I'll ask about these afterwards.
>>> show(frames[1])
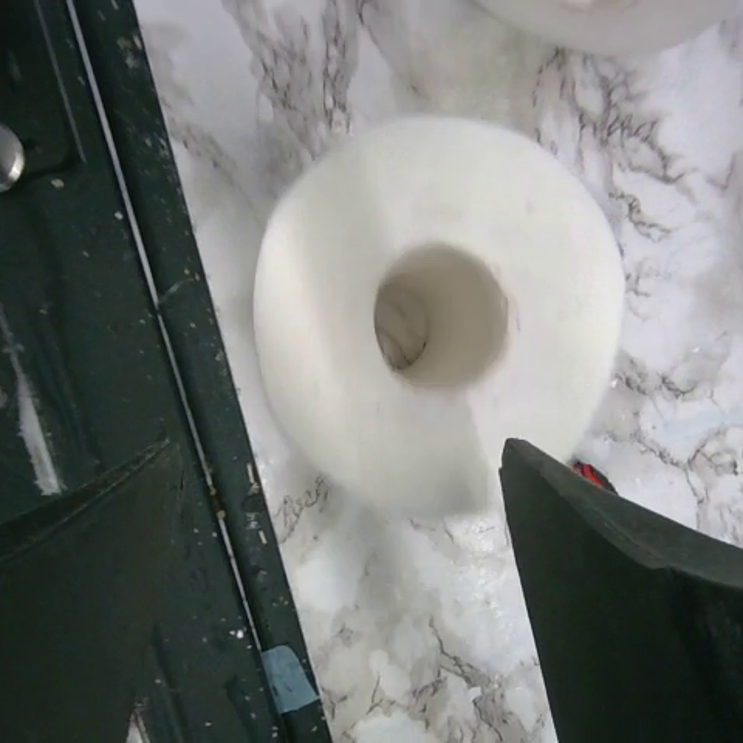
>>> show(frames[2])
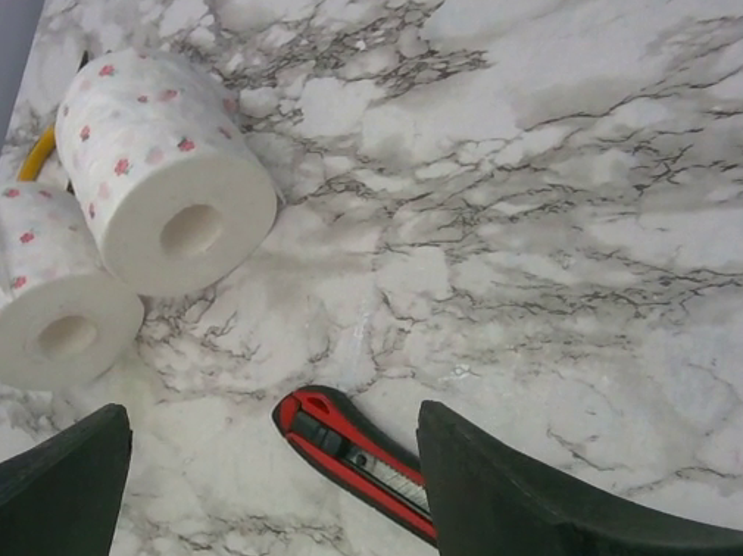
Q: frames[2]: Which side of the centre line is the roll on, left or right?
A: left
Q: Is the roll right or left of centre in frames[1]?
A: right
